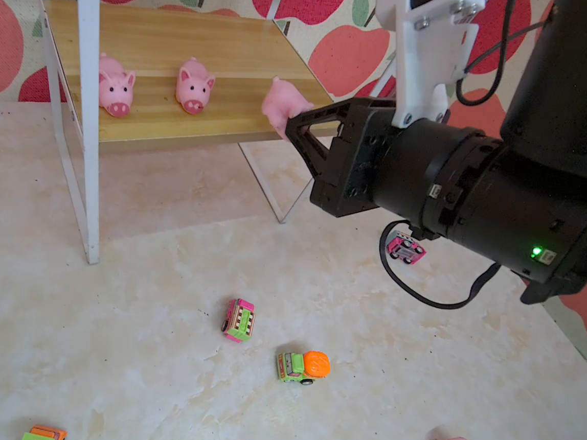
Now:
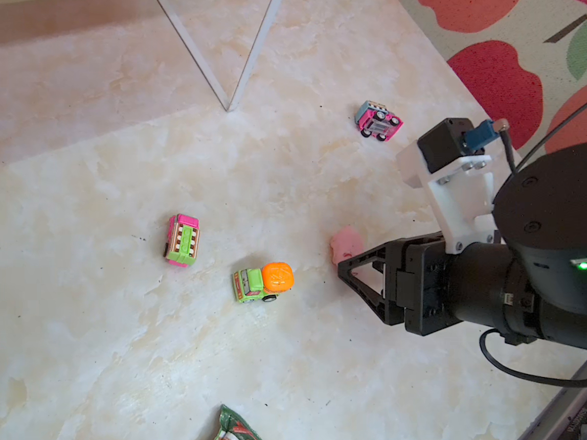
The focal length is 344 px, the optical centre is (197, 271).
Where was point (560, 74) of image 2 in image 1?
hidden
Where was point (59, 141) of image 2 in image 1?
[151, 228]
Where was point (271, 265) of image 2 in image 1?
[312, 353]
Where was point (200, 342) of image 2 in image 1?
[245, 409]
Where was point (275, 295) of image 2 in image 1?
[312, 380]
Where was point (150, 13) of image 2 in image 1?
[227, 143]
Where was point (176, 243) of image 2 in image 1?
[236, 321]
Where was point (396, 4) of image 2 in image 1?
hidden
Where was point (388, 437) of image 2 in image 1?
out of view
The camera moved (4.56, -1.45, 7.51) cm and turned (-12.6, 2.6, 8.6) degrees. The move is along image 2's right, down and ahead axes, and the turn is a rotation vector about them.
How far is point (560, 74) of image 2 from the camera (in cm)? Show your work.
In image 1: hidden, so can't triangulate
Depth ≈ 50.6 cm
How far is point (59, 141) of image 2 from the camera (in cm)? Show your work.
In image 1: (151, 228)
Lens distortion: small, but non-square pixels can throw off triangulation
Depth ≈ 35.0 cm
